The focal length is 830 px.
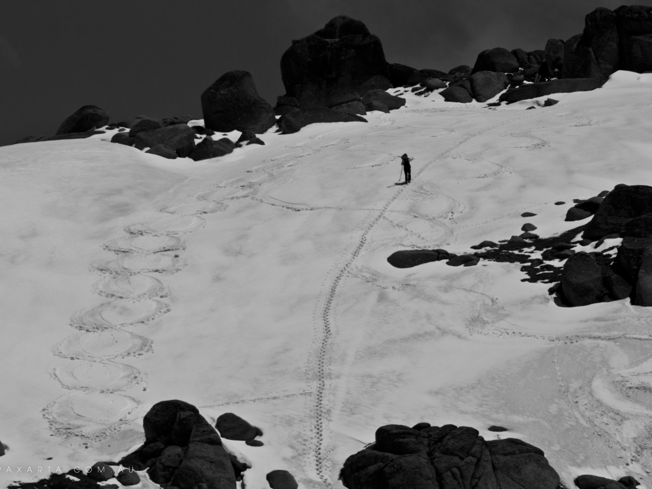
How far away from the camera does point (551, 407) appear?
17.8m

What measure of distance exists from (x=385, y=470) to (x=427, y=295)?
9.41 meters

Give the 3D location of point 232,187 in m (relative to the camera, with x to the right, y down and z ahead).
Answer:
(-4.04, -2.46, 36.13)

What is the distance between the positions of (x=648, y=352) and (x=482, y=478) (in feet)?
21.2

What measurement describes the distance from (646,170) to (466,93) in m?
27.1

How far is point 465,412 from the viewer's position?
58.9 ft

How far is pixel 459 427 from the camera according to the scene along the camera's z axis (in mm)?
15782

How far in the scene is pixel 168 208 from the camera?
110 ft

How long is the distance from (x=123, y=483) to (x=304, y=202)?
63.3 feet

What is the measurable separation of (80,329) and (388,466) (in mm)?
12073

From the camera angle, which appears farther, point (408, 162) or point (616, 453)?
point (408, 162)

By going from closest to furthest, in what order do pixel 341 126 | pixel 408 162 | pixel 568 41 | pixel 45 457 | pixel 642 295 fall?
pixel 45 457
pixel 642 295
pixel 408 162
pixel 341 126
pixel 568 41

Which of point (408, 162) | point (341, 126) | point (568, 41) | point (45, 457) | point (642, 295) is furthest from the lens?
point (568, 41)

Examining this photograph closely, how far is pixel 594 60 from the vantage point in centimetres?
5489

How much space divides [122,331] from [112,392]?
379 centimetres

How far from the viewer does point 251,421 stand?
697 inches

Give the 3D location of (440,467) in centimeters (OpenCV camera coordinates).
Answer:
(200, 390, 1458)

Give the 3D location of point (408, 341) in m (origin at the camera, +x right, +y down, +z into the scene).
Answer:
(2.12, 2.50, 21.42)

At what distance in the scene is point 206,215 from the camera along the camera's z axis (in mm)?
32440

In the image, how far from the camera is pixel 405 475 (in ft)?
47.3

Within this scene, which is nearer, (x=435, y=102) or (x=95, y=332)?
(x=95, y=332)

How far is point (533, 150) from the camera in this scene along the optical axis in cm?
3643

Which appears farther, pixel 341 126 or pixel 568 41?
pixel 568 41
